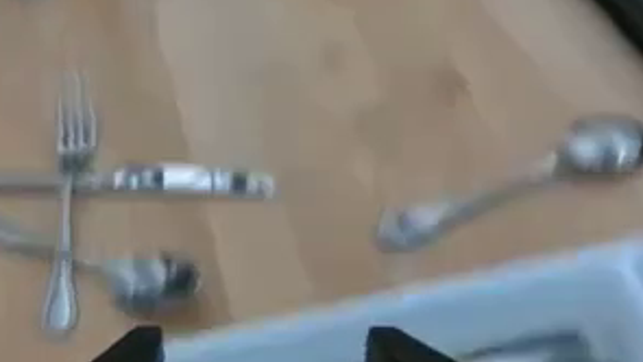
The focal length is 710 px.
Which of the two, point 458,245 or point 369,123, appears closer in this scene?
point 458,245

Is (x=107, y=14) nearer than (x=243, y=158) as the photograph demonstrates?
No

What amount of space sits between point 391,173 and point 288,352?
0.151 meters

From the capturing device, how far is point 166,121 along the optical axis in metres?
0.479

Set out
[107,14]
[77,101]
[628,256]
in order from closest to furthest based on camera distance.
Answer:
[628,256]
[77,101]
[107,14]

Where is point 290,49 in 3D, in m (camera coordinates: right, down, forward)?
(-0.025, -0.094, 0.523)

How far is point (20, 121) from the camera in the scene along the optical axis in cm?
48.2

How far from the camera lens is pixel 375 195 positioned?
0.435 metres

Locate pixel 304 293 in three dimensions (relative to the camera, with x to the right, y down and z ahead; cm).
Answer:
(-1.1, 6.2, 39.1)

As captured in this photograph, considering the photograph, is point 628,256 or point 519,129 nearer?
point 628,256

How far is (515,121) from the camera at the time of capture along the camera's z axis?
472 millimetres

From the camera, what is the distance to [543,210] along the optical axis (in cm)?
42.7

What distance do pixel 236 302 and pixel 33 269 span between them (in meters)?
0.126

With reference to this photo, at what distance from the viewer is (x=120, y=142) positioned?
1.530ft

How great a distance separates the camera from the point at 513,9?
54.1 cm

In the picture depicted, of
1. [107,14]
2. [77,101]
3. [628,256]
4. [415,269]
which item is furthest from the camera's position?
[107,14]

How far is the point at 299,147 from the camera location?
0.461 meters

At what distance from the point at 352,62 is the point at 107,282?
23.3 cm

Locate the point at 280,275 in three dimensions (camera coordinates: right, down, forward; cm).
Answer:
(-2.5, 5.4, 39.8)

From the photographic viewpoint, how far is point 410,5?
550mm

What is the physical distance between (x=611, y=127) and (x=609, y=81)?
0.045 meters

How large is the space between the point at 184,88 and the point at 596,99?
0.878 feet

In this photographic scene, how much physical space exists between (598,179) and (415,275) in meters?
0.125
